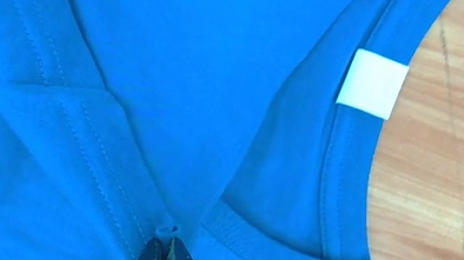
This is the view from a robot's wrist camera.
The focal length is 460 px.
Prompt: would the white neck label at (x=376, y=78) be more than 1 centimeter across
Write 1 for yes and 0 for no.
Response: 1

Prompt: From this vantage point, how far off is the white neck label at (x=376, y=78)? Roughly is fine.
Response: ~8 inches

